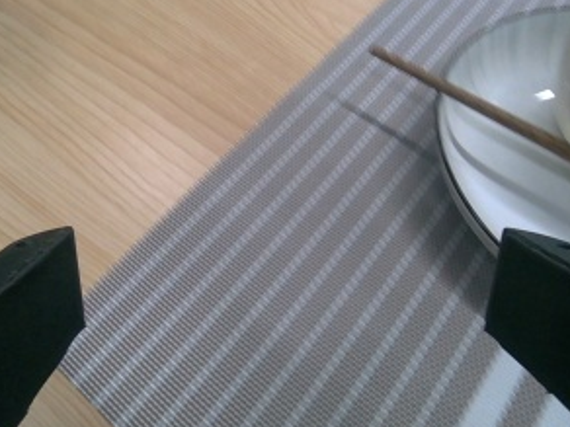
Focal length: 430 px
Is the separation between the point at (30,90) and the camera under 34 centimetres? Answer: Yes.
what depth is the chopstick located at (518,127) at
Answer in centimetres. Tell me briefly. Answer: Roughly 19.4 centimetres.
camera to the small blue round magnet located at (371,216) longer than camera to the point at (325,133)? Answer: I'd need a view that shows the small blue round magnet, and this one doesn't.
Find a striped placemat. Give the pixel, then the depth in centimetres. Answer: (321,307), 18.7 centimetres
